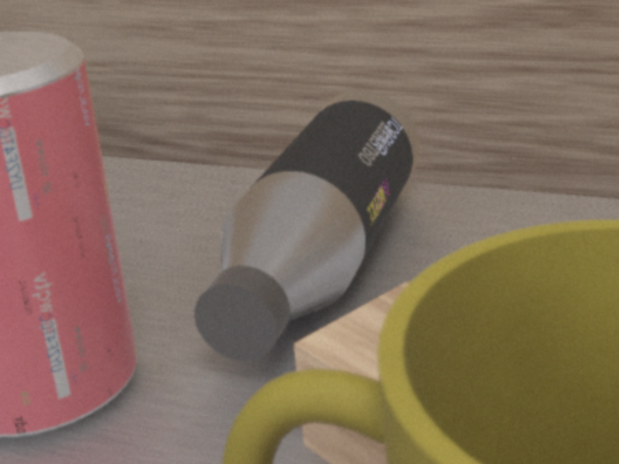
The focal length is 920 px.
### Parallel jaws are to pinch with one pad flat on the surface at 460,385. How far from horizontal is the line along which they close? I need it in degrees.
about 2 deg

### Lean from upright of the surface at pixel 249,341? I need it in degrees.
about 0 deg

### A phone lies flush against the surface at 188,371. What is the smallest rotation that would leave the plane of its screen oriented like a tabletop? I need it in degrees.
about 0 deg

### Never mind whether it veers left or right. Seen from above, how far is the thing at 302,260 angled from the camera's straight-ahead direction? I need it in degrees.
about 21 deg

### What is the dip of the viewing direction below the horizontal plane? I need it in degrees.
about 27 deg

